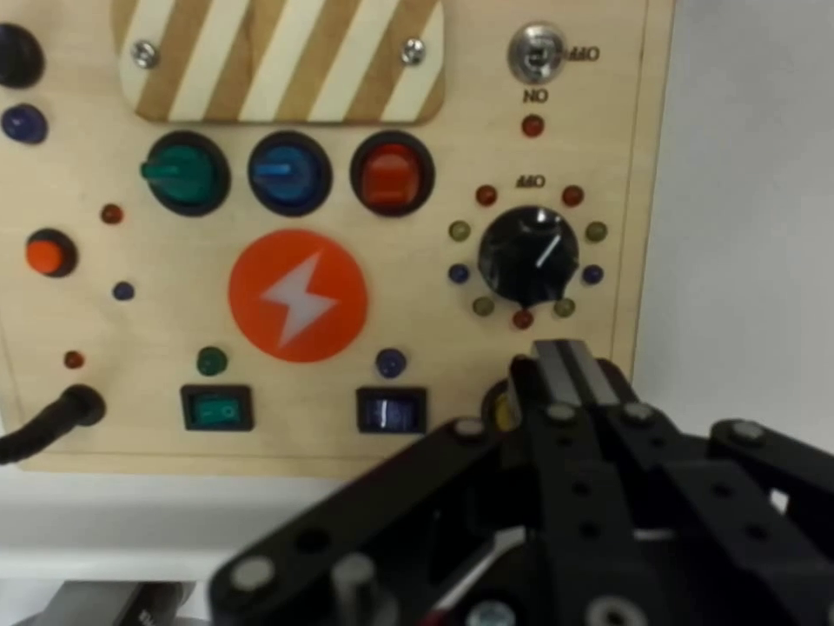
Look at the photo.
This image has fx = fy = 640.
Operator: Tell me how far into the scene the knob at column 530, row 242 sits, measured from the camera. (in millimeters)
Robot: 158 millimeters, roughly.
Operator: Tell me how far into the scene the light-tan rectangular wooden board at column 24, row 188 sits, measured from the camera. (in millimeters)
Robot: 176 millimeters, roughly.
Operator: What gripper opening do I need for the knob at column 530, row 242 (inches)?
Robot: Best guess: 1.0 inches.
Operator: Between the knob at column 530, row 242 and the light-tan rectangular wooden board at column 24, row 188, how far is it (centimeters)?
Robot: Straight line: 13.9 centimeters.
